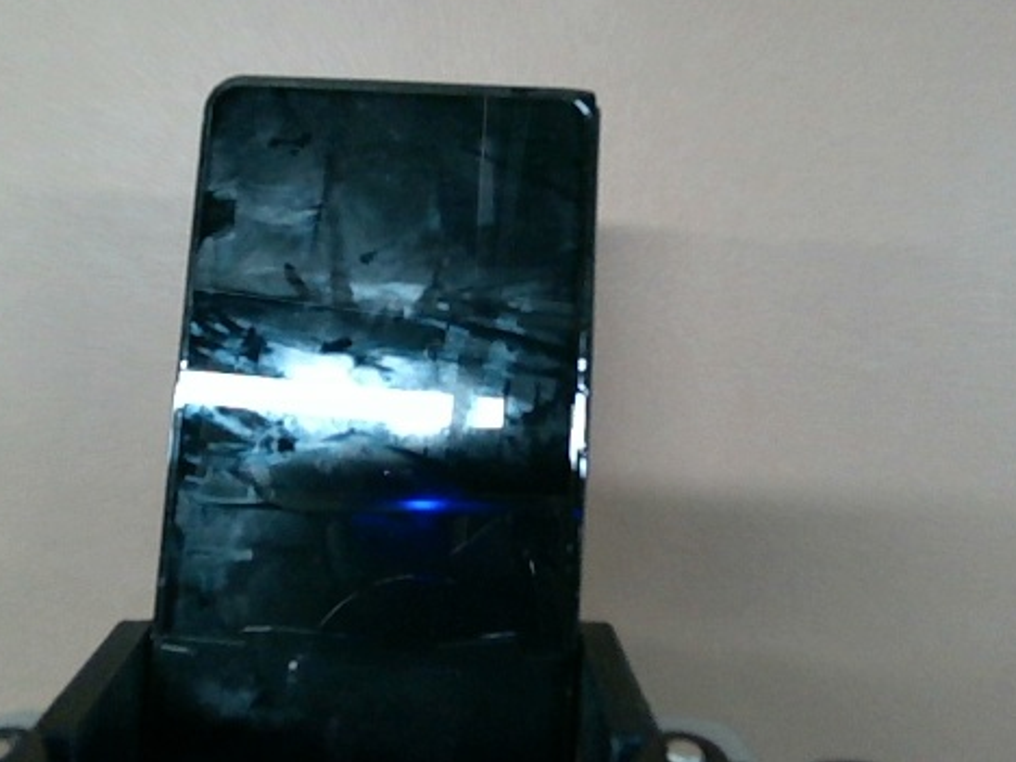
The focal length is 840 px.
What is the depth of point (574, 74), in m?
0.22
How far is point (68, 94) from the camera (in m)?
0.22
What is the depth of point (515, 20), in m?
0.22
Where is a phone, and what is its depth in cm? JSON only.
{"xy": [365, 645], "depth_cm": 13.3}
